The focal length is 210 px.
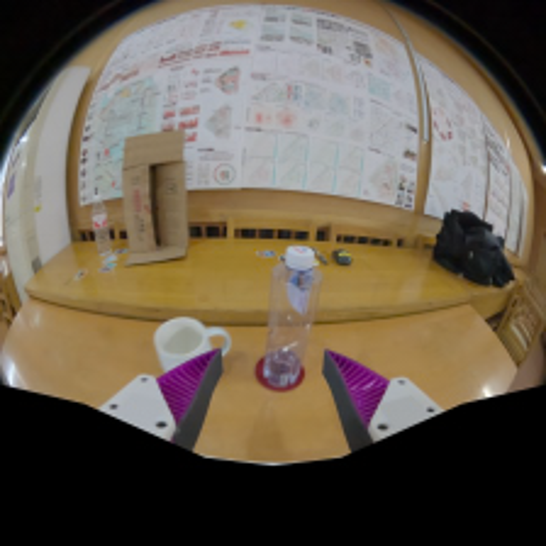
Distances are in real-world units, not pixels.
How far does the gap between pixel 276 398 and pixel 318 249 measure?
579mm

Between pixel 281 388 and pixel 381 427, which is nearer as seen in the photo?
pixel 381 427

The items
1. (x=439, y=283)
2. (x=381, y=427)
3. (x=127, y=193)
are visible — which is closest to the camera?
(x=381, y=427)

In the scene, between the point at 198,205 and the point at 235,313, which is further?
the point at 198,205

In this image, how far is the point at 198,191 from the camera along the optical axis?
76.2 centimetres

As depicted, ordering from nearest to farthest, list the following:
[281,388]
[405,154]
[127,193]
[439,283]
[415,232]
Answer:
[281,388]
[127,193]
[439,283]
[405,154]
[415,232]

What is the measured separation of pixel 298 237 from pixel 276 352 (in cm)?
67.2

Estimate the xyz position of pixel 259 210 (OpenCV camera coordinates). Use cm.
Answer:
(-5.5, -24.6, 83.1)

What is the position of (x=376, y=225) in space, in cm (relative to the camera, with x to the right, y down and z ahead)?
(48.2, -21.8, 89.7)

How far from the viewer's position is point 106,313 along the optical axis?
1.327 ft

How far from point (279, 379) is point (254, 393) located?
52mm

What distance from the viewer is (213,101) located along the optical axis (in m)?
0.588

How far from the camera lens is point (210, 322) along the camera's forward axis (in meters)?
0.439

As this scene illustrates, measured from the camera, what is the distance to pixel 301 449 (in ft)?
0.725

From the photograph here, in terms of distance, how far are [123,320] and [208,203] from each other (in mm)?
558

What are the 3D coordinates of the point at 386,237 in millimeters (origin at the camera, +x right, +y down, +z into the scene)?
(547, -167, 922)

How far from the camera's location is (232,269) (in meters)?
0.589

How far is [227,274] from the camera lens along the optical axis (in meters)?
0.560

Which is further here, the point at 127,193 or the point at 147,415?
the point at 127,193

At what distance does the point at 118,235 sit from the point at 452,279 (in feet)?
4.803

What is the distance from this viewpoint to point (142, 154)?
49.1cm

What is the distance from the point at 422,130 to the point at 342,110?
0.477 m

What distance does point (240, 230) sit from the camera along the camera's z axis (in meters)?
0.852
